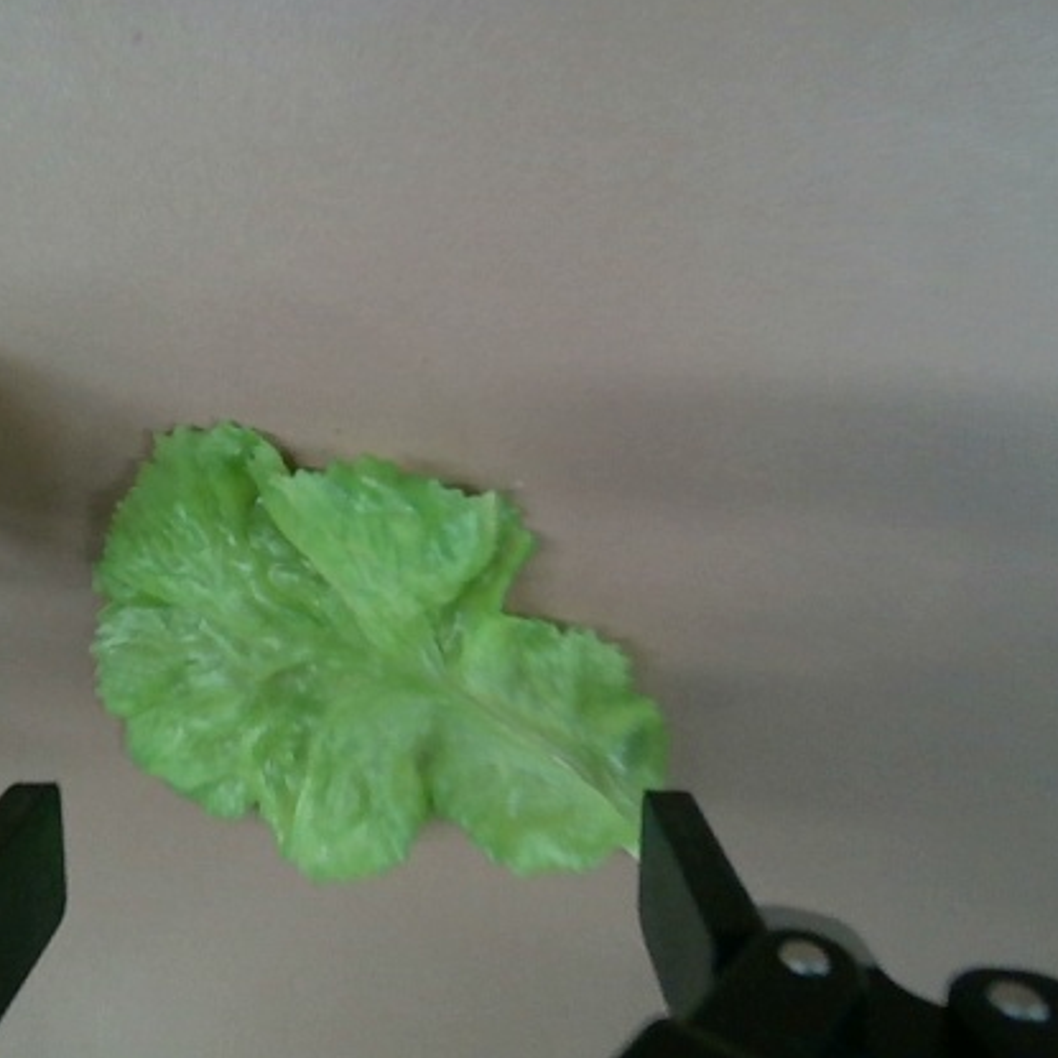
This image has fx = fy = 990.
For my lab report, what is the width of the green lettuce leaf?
About 10.7 centimeters.

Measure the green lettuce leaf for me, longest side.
About 15.7 centimeters.

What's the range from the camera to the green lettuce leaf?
About 25.8 centimeters.

